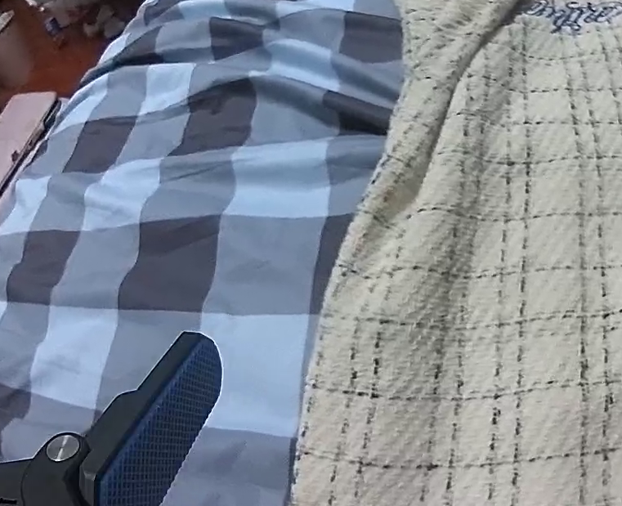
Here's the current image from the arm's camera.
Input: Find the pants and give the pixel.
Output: I can't tell, because I don't see any pants.
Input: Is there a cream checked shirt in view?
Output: Yep.
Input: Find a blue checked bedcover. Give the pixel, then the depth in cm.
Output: x=163, y=131, 44.7 cm
